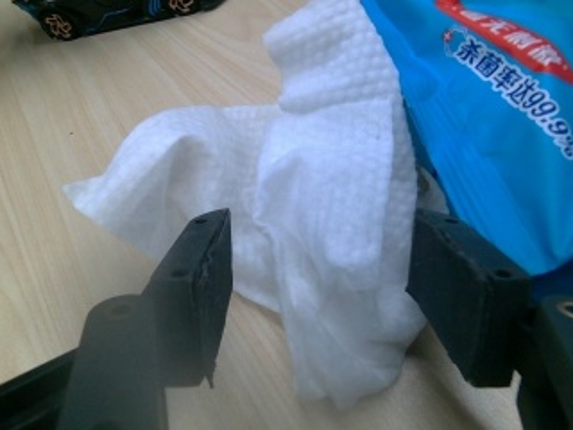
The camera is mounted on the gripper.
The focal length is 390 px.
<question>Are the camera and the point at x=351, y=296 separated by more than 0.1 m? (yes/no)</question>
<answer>no</answer>
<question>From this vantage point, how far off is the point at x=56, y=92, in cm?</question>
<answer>23.8 cm</answer>
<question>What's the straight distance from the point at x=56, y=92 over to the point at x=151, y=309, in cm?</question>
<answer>22.8 cm</answer>
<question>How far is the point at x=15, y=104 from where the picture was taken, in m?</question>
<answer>0.242 m</answer>
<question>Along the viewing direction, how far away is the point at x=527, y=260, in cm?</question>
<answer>8.1 cm</answer>
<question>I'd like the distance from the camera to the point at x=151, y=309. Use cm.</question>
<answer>6.6 cm</answer>
